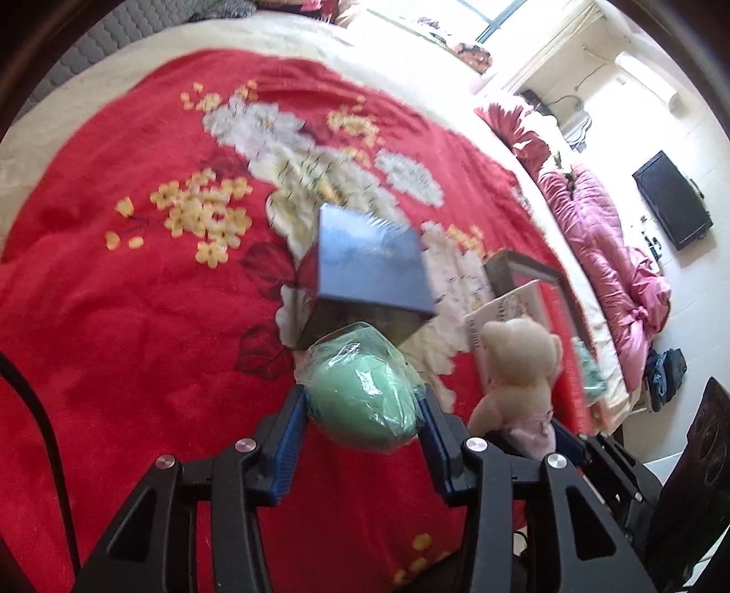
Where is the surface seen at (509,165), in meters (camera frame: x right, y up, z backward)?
(0.471, 0.491, -0.708)

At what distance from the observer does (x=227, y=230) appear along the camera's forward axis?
18.8 centimetres

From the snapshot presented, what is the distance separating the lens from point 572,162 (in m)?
0.824

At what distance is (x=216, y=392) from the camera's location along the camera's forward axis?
0.480 ft

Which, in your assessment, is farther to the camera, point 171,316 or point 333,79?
point 333,79

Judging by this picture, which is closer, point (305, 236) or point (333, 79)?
point (305, 236)

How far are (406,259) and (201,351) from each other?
0.463 feet

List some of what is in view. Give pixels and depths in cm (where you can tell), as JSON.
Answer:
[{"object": "red floral blanket", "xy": [137, 297], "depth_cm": 13.3}, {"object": "pink quilt", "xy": [607, 256]}, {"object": "dark blue box", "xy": [372, 260], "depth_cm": 16.5}]

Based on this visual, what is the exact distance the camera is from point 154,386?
125mm

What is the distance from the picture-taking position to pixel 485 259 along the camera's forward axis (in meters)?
0.344

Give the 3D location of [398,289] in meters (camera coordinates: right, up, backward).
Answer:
(0.021, 0.017, -0.162)

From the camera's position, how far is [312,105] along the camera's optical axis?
32.4 cm

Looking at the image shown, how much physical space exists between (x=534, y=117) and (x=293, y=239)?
1.234m

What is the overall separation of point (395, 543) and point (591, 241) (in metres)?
0.937

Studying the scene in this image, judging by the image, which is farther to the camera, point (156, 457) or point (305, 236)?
point (305, 236)

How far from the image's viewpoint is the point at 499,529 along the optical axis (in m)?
0.044

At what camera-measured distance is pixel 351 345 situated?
0.397 ft

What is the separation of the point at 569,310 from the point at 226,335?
522 millimetres
